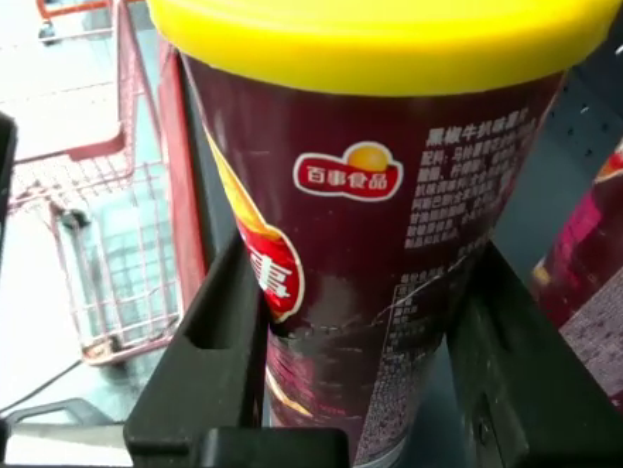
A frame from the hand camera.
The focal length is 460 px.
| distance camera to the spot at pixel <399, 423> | 128 mm |
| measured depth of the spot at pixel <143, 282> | 1341 mm |
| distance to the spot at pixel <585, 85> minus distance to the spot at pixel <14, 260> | -1044 mm |
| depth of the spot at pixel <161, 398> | 77 mm |
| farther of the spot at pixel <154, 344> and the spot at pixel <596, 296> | the spot at pixel <154, 344> |
